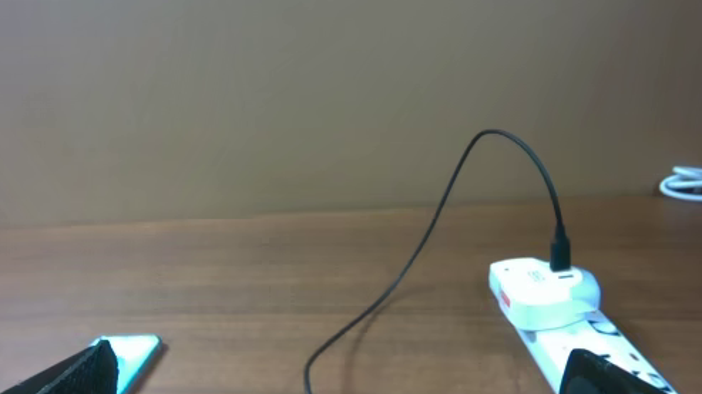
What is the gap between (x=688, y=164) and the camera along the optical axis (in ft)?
1.927

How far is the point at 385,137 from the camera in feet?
2.019

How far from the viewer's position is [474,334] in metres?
0.392

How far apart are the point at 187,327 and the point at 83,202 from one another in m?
0.392

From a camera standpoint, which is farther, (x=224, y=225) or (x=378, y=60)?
(x=224, y=225)

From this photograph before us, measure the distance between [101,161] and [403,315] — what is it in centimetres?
51.4

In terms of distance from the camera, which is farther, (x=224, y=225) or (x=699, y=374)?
(x=224, y=225)

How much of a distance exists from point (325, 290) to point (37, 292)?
0.352 meters

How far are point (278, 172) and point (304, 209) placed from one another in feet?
0.215

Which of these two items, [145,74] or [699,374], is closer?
[699,374]

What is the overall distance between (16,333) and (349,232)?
1.239 feet

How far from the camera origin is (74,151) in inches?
26.51

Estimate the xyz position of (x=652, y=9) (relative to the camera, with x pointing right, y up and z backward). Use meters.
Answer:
(0.338, 0.211, -0.523)

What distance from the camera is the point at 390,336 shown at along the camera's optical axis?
1.315 ft

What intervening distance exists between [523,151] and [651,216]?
164 millimetres

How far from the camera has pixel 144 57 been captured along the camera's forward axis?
0.605 m

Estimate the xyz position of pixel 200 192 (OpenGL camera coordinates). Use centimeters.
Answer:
(-22.3, 0.6, -67.9)

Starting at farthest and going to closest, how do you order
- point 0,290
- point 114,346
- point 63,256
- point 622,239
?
1. point 63,256
2. point 0,290
3. point 622,239
4. point 114,346

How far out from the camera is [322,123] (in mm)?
616

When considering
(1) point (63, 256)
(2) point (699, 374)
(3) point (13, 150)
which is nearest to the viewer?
(2) point (699, 374)

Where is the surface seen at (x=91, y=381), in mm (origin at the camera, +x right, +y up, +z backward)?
(-48, -34, -83)

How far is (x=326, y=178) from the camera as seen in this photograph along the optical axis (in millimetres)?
648

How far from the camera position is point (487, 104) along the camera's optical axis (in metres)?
0.584
